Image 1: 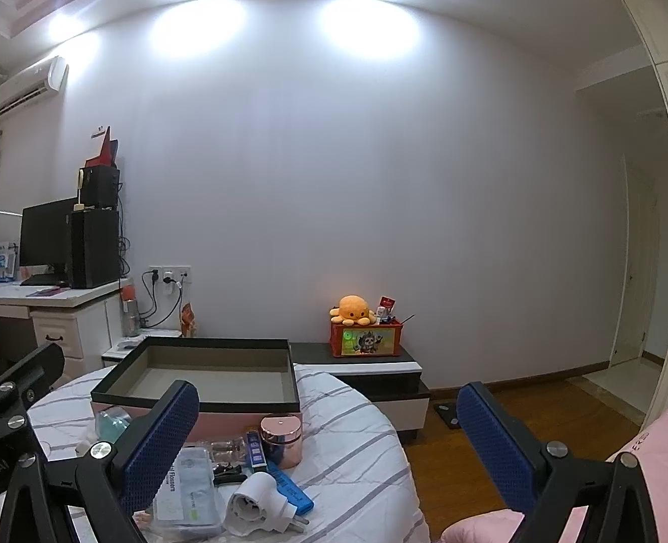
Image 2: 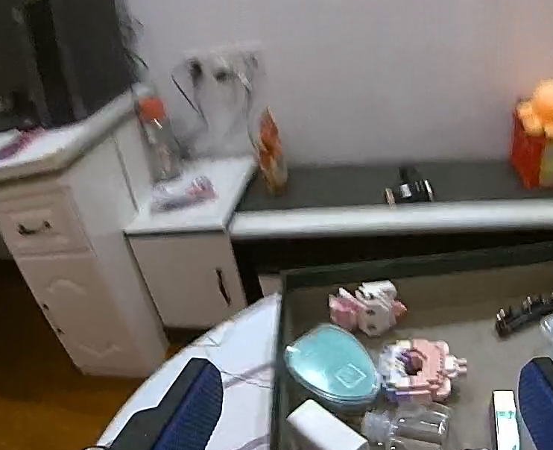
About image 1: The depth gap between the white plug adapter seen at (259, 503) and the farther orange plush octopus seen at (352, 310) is 1.23 m.
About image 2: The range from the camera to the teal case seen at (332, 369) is 0.31 m.
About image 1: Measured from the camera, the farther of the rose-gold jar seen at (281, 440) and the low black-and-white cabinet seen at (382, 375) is the low black-and-white cabinet.
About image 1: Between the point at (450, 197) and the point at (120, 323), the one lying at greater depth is the point at (450, 197).
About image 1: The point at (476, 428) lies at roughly 0.09 m from the camera.
